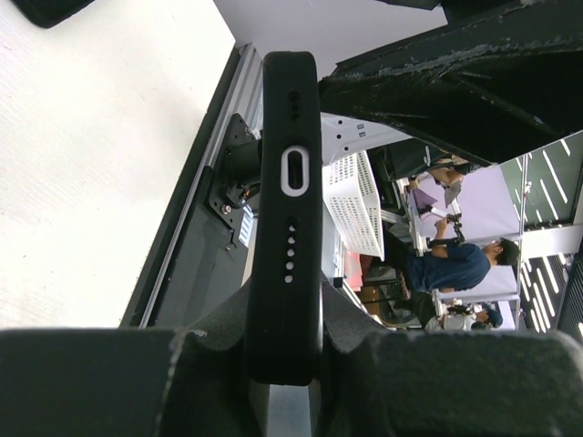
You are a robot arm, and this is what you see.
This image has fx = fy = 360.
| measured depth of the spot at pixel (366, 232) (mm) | 949 |
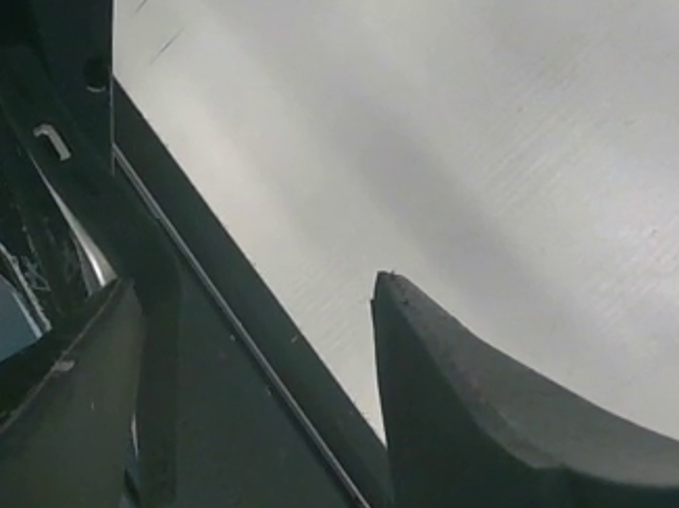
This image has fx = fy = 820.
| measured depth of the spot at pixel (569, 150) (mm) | 426 |
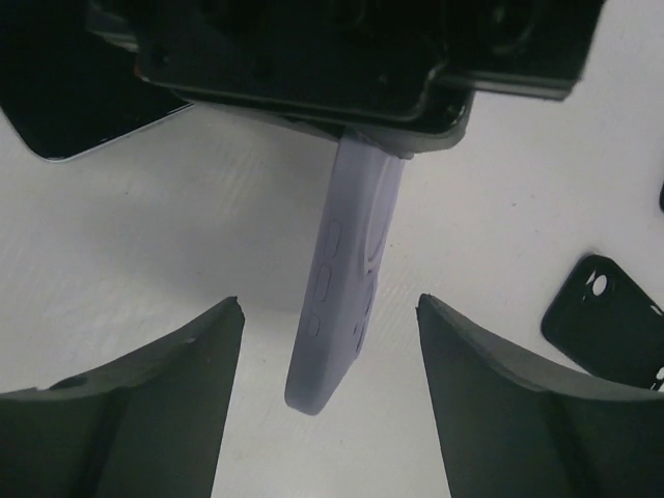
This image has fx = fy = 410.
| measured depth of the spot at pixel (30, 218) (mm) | 174 |
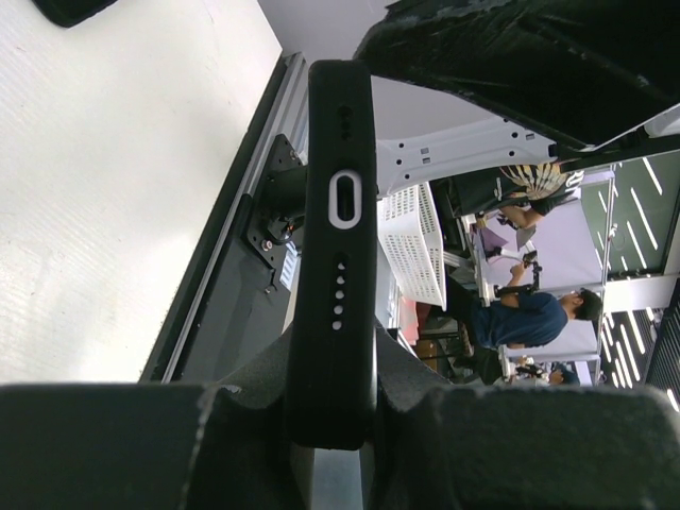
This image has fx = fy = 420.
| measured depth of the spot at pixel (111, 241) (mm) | 329 |
